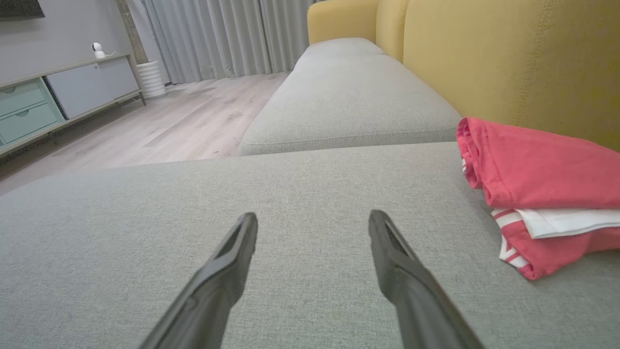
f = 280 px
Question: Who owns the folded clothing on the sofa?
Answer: The photo can't tell me that.

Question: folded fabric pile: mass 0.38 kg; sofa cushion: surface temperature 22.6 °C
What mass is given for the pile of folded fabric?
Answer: 0.38 kg

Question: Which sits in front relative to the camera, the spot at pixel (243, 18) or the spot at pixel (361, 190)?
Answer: the spot at pixel (361, 190)

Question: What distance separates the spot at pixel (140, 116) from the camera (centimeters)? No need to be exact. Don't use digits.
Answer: two hundred forty-eight centimetres

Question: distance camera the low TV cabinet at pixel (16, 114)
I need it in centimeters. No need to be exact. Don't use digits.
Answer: one hundred sixty-eight centimetres

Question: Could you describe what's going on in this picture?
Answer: A gripper with two dark fingers is over a grey sofa with a yellow backrest, and some folded red and white clothing lies on the right. Behind it is a living room with a pale wood floor, a low cabinet along the left wall and grey curtains at the back.

